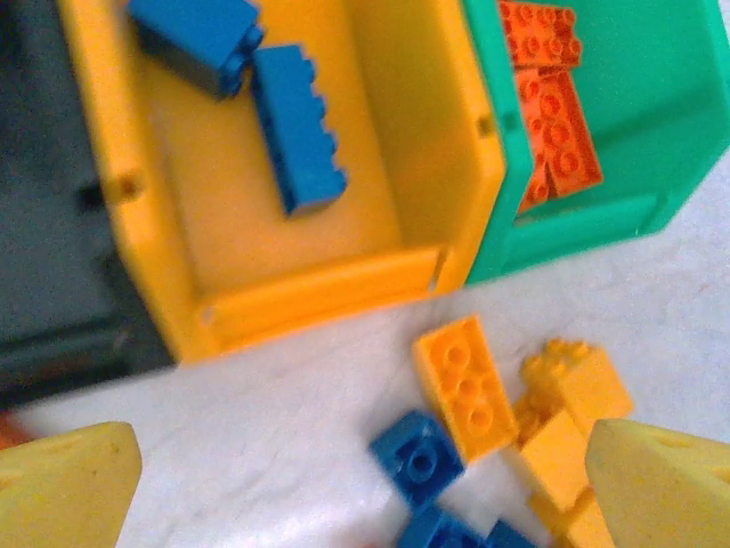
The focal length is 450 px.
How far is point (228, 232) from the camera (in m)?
0.198
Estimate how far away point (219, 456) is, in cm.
19.8
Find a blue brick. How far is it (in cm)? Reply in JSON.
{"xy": [302, 148], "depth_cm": 17.7}
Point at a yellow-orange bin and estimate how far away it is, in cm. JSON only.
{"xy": [232, 274], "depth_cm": 19.8}
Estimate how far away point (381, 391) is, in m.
0.220
